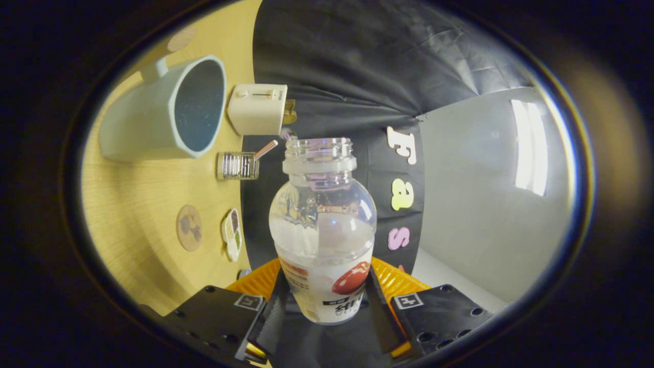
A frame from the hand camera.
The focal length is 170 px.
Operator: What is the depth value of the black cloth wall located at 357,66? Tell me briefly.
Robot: It's 63.5 cm away.
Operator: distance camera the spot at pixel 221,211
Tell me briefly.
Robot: Its depth is about 33.7 cm.
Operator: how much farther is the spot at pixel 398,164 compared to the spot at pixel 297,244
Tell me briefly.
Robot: It's 109.3 cm farther away.
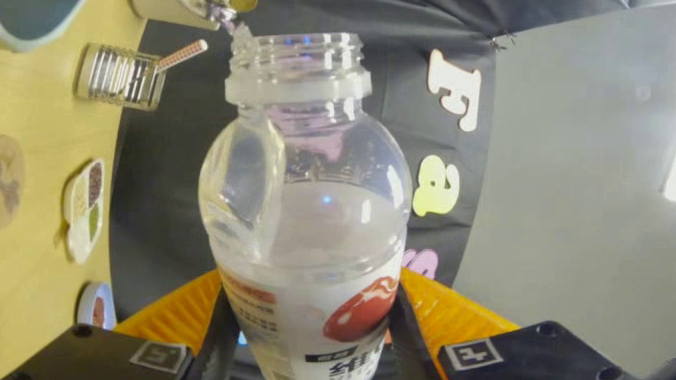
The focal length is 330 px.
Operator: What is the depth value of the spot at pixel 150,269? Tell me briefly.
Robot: It's 70.8 cm away.
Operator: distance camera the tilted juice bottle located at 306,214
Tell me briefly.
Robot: Its depth is about 8.5 cm.
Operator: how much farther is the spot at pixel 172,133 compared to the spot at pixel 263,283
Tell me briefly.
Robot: It's 62.1 cm farther away.
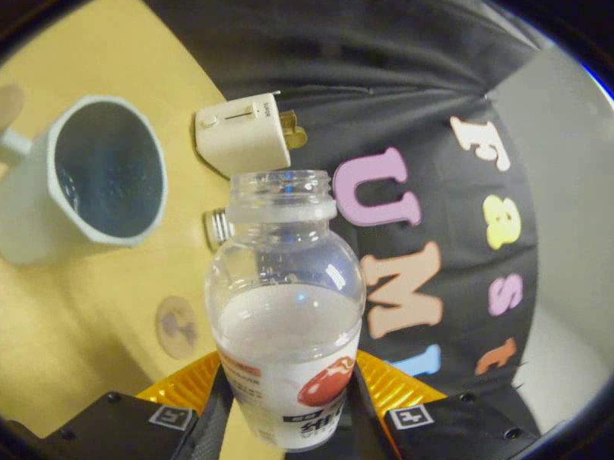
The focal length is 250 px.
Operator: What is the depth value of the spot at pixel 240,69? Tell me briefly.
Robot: It's 66.3 cm away.
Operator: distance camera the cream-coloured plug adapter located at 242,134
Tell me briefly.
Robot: Its depth is about 39.0 cm.
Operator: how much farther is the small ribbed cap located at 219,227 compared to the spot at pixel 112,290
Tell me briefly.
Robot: It's 22.2 cm farther away.
